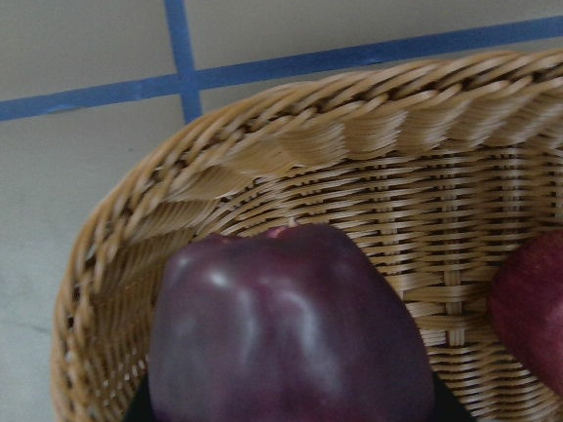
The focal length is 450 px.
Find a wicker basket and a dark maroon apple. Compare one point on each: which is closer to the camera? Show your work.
Wicker basket: pixel (431, 159), depth: about 22.9 cm
Dark maroon apple: pixel (288, 352), depth: about 12.0 cm
Depths: 12.0 < 22.9
Answer: dark maroon apple
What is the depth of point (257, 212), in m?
0.233
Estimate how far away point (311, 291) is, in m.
0.127
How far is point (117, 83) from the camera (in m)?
0.232
